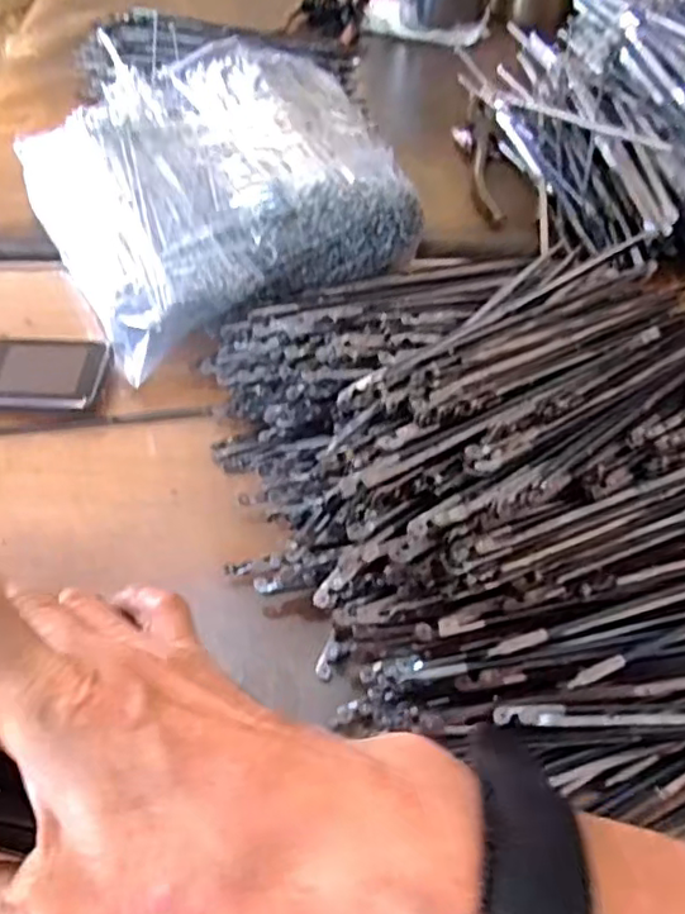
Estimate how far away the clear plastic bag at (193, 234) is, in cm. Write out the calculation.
Edges: (63, 265), (369, 124)
Real size ≈ 22.6 cm
Apparent size = √((369 − 63)² + (265 − 124)²) = 337 px
Focal length ≈ 720 px
Depth = focal length × real size / apparent size = 720 × 22.6 / 337 = 48.3 cm
